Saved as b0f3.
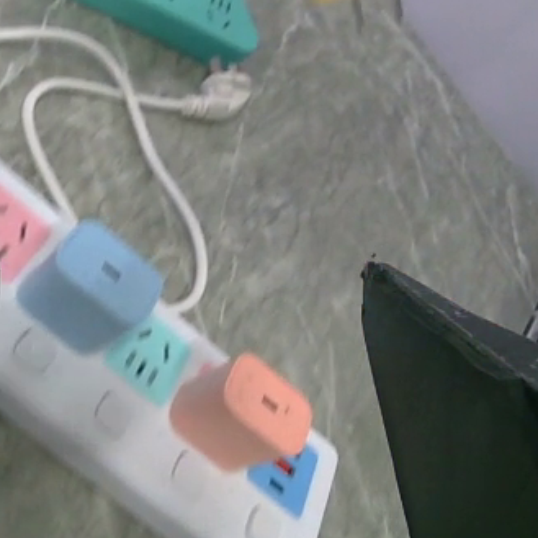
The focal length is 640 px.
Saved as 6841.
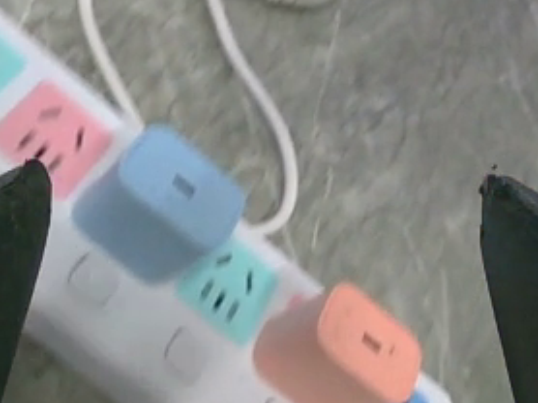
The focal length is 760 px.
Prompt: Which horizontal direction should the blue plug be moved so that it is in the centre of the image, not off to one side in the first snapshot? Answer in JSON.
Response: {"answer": "right"}

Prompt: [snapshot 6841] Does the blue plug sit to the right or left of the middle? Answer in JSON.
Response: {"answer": "left"}

